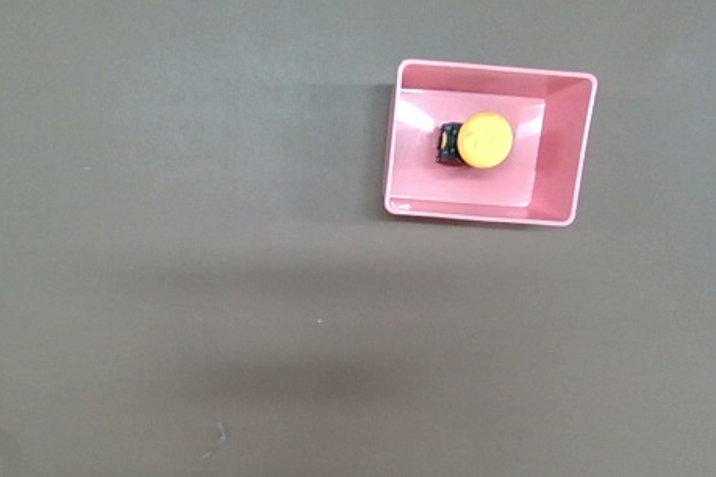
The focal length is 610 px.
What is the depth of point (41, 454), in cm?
56.9
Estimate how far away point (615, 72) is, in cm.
49.7
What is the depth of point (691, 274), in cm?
53.6
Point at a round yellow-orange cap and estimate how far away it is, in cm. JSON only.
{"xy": [485, 139], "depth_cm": 42.9}
